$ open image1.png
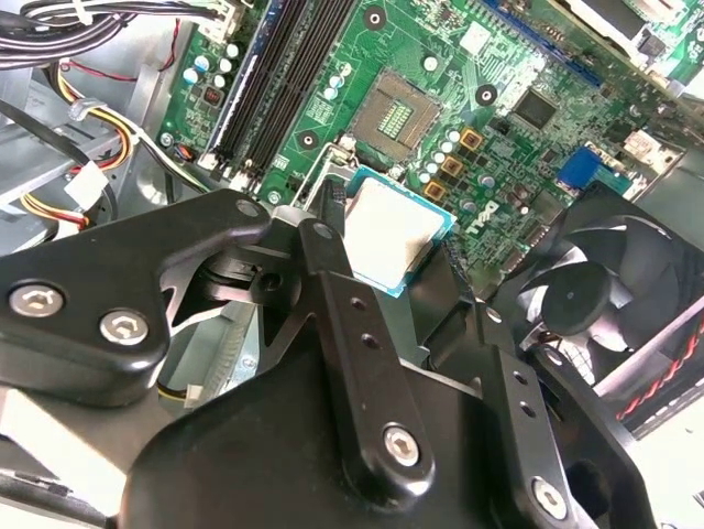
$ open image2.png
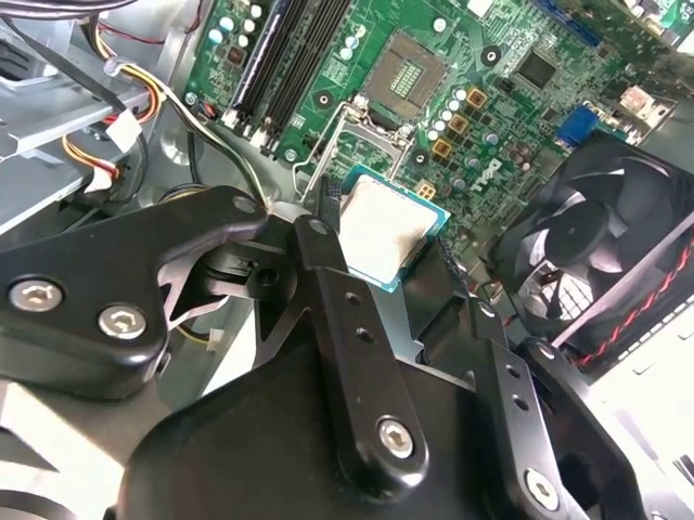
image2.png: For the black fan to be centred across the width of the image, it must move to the left.
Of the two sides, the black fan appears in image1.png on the right.
